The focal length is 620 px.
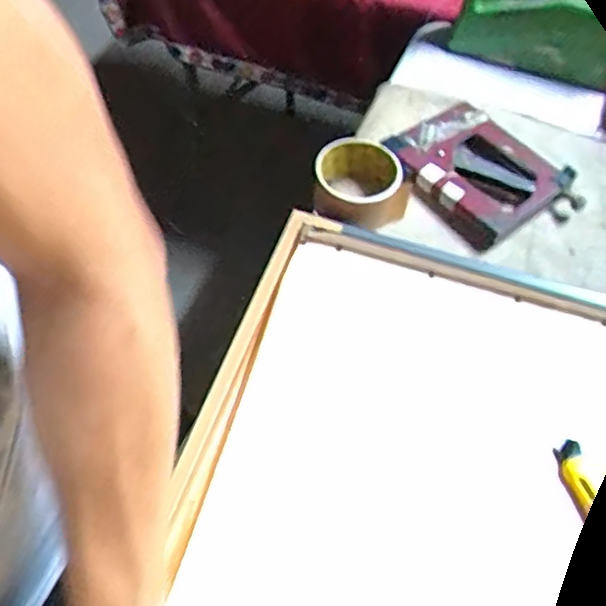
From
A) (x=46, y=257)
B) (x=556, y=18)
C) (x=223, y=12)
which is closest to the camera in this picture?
(x=46, y=257)

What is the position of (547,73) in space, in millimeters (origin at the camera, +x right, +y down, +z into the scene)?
(284, -267, 725)

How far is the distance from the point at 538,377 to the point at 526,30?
0.380 metres

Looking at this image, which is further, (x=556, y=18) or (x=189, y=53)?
(x=189, y=53)

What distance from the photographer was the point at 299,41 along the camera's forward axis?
3.237 feet

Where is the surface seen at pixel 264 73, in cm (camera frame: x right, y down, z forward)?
(-6.1, -36.6, 99.5)

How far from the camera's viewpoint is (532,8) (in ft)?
2.228

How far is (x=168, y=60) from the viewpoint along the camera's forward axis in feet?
3.559

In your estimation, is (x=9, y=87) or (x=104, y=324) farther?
(x=104, y=324)

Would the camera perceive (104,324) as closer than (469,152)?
Yes

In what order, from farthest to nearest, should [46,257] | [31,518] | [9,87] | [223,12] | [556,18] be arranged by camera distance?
[223,12]
[556,18]
[31,518]
[46,257]
[9,87]

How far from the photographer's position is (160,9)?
3.256ft

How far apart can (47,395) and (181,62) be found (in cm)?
92.1

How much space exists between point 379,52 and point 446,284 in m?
0.502

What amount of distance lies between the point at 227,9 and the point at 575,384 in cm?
75.2

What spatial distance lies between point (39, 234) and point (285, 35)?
0.876m

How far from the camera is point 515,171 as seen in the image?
0.625 metres

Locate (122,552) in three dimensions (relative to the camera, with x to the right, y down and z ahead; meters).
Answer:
(-0.088, 0.121, 0.304)

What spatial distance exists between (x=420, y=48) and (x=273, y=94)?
280 mm

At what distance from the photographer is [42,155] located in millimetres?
214

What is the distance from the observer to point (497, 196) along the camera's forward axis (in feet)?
2.074

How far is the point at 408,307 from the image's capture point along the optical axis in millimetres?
622

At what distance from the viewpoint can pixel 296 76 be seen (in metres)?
0.987
